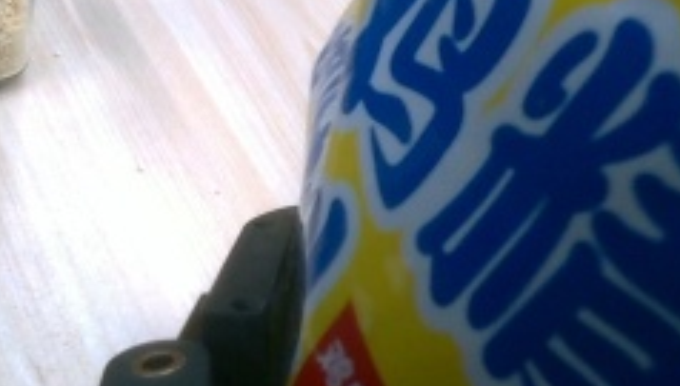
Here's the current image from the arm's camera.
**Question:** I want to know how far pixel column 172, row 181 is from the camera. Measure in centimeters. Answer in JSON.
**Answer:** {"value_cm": 21.7}

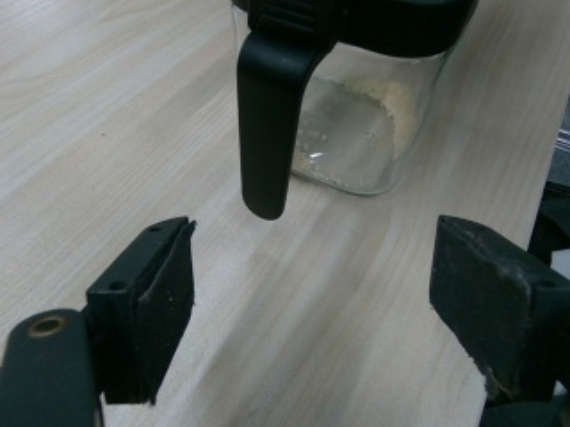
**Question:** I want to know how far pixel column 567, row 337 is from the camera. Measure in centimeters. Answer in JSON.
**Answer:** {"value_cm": 6.6}

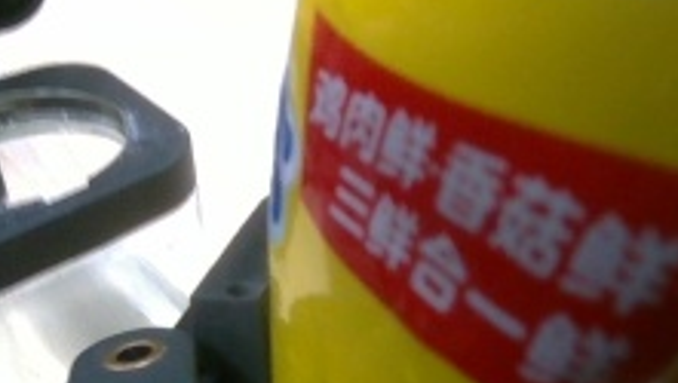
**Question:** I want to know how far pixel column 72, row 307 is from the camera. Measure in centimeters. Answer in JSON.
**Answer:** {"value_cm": 25.3}

